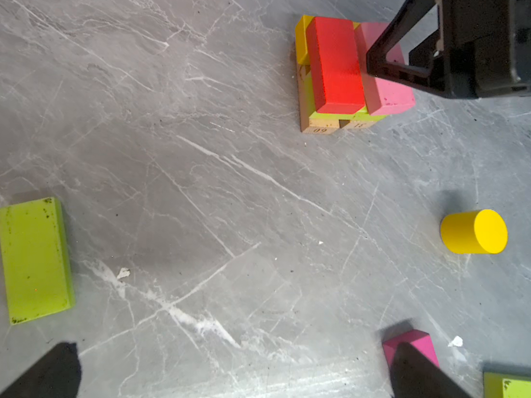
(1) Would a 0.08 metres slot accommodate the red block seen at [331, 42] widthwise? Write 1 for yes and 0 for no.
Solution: 1
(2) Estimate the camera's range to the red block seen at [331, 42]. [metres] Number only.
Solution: 0.220
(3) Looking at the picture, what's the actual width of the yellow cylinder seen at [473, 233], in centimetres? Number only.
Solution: 2.9
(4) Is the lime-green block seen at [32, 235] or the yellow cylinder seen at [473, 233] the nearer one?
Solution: lime-green block
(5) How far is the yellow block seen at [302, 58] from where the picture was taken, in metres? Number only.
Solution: 0.241
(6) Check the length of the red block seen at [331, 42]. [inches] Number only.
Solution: 2.5
